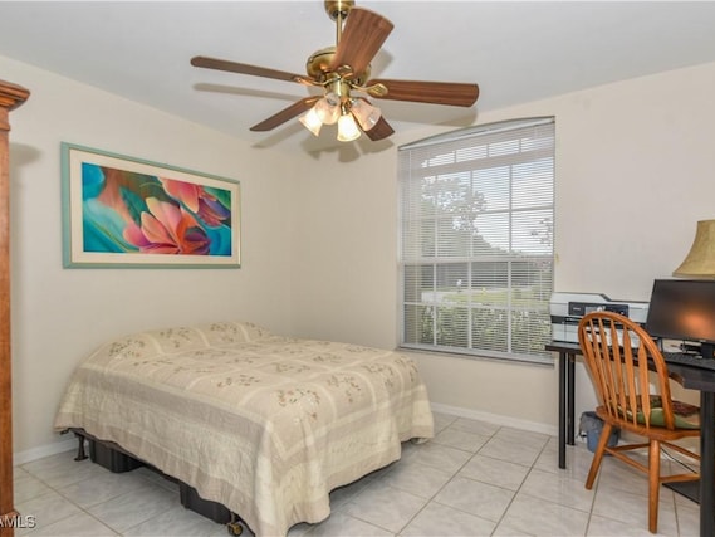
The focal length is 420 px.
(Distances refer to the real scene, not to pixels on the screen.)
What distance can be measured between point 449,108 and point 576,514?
2.71 meters

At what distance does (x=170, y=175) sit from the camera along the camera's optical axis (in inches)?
132

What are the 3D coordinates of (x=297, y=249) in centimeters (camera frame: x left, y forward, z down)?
(65, 450, -20)

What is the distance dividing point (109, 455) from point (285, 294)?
2238 mm

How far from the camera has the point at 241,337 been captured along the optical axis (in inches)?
132

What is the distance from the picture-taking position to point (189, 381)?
2.15 meters

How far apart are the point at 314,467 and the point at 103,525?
1.08 m

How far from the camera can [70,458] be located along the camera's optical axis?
268 cm

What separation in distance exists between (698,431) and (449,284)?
1.95 metres

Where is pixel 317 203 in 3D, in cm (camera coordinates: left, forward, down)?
(41, 433, -67)

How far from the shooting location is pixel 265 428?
1762mm

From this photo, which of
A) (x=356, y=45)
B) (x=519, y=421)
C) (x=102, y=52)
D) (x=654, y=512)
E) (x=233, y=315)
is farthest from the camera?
(x=233, y=315)

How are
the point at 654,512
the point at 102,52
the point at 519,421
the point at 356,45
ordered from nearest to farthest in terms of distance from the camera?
the point at 356,45, the point at 654,512, the point at 102,52, the point at 519,421

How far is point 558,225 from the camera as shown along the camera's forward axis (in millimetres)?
3097

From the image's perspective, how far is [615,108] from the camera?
2.87 meters

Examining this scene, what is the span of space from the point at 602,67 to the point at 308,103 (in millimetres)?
1901

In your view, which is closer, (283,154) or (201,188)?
(201,188)

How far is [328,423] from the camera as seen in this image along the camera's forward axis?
6.58 ft

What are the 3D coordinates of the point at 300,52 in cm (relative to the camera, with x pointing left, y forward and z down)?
(33, 242, -124)

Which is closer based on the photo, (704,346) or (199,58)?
(199,58)

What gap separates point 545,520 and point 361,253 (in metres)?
2.58

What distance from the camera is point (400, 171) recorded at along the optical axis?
3.84 m
